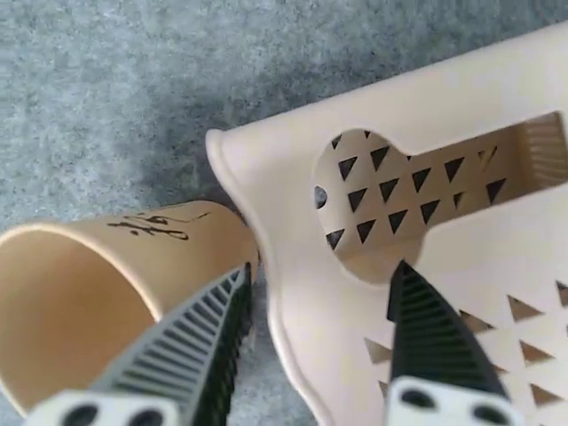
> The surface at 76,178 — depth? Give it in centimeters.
17.7 cm
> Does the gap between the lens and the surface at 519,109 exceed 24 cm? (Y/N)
N
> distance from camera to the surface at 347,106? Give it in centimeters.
12.4 cm
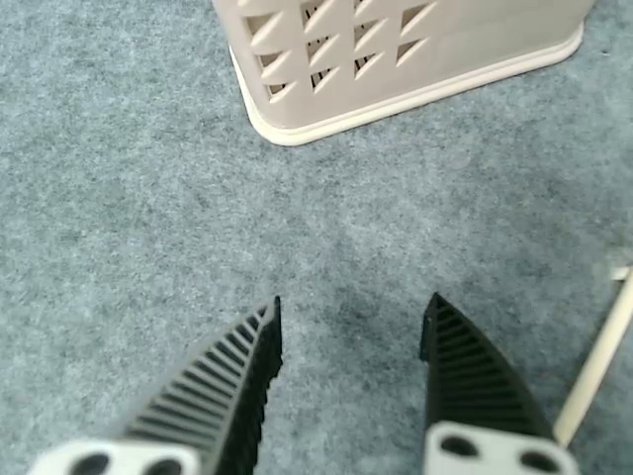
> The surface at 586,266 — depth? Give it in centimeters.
15.5 cm
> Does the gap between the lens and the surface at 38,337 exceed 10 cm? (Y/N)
Y
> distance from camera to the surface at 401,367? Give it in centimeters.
15.2 cm
